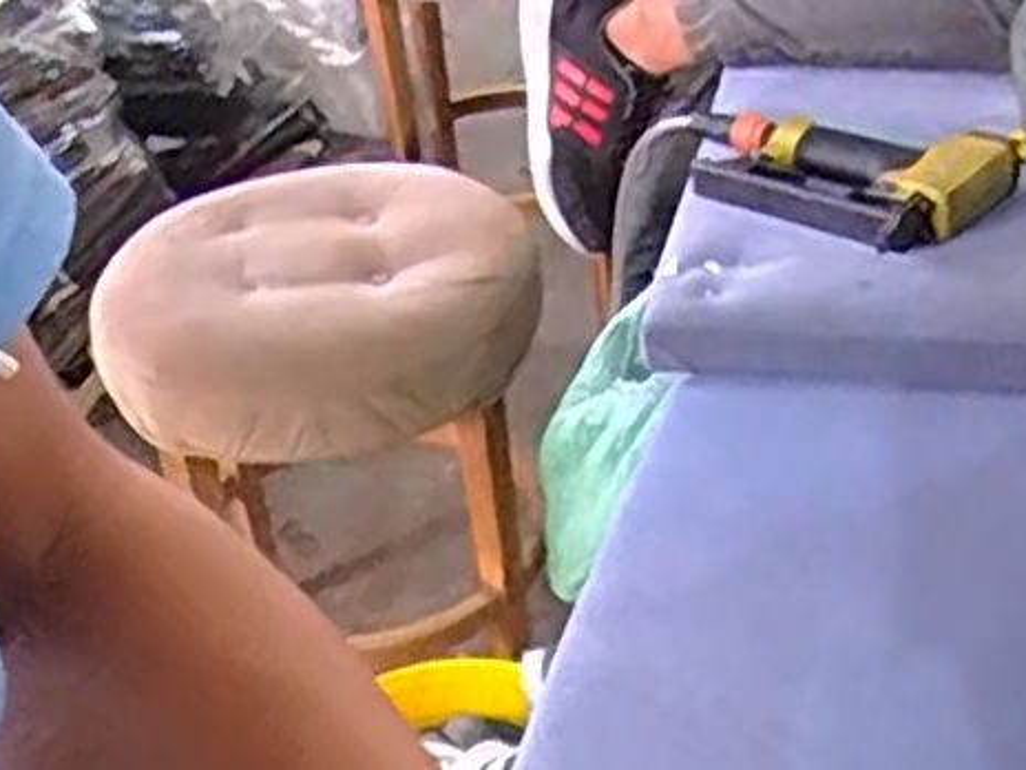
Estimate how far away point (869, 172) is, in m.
1.022
